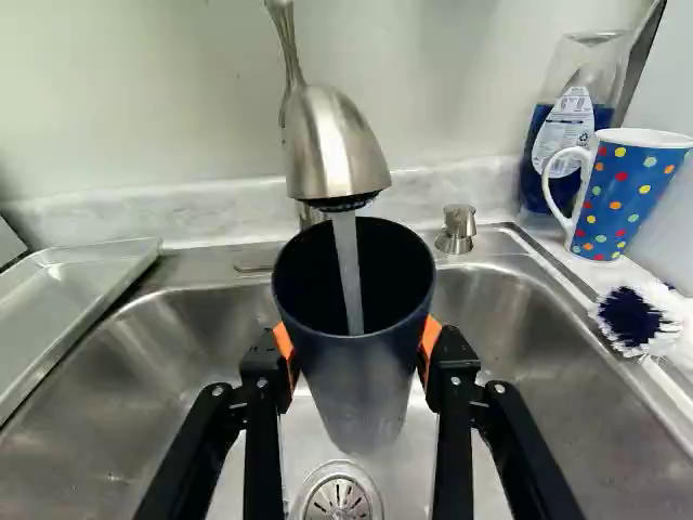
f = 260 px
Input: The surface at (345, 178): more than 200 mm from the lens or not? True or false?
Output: false
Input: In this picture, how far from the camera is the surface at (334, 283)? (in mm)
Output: 150 mm or so.
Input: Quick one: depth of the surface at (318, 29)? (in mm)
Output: About 300 mm.
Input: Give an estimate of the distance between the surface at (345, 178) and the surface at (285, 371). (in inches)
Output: About 3.9 in apart.
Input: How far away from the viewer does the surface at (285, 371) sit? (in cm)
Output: About 13.4 cm from the camera.
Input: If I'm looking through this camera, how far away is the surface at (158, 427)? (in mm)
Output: The depth is 334 mm.
